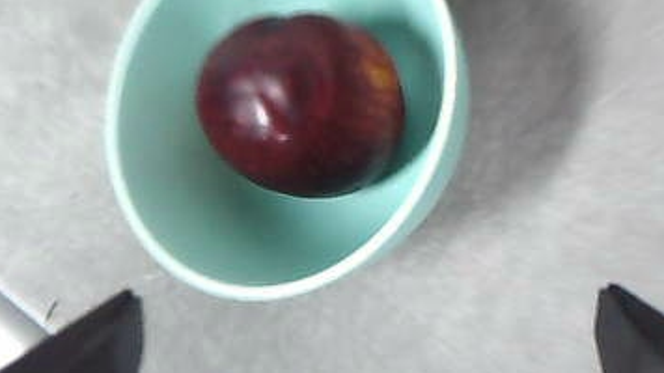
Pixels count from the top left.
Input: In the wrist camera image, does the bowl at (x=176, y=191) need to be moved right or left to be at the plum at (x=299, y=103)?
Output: Right.
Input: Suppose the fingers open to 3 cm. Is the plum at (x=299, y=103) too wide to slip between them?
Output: Yes.
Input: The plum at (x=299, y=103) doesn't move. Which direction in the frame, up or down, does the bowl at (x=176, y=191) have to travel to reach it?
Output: Up.
